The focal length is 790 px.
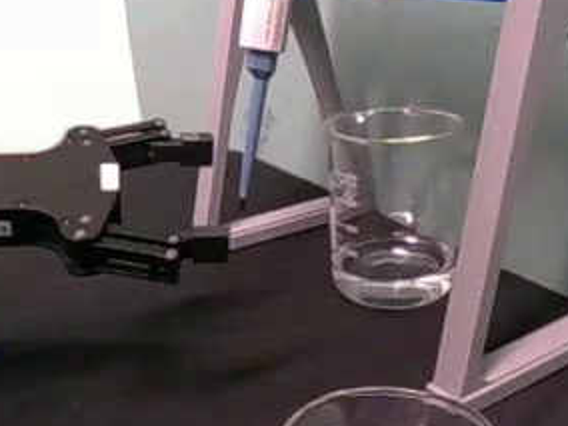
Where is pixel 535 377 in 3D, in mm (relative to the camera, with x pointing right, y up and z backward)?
(138, -90, -419)

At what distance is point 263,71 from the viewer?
1.708 feet

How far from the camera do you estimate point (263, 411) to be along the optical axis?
41.5 cm

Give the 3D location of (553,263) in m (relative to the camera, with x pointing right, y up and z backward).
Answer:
(0.184, -0.034, -0.523)

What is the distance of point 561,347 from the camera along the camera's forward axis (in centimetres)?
43.0

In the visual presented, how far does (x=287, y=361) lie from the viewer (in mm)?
459

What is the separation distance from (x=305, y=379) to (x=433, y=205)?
0.458 feet

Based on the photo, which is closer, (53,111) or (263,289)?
(263,289)

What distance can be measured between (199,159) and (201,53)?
1.631 feet

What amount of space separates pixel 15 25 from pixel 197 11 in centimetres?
26.3

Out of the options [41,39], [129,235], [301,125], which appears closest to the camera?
[129,235]

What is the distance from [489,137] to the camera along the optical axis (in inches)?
14.76

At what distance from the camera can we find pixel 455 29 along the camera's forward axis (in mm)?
558

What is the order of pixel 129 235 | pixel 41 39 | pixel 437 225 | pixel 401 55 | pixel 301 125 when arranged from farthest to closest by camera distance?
pixel 41 39 > pixel 301 125 > pixel 401 55 > pixel 437 225 > pixel 129 235

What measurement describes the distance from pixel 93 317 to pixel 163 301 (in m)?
0.047

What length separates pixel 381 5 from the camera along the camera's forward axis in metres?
0.620

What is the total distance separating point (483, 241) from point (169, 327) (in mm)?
222

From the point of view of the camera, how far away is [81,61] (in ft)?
3.492

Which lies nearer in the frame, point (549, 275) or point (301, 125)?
point (549, 275)

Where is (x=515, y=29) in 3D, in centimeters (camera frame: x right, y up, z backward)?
(10.7, 8.4, -36.1)

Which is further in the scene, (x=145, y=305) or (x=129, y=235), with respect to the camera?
(x=145, y=305)

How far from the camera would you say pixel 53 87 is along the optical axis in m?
1.059

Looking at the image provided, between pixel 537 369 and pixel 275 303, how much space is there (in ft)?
0.606
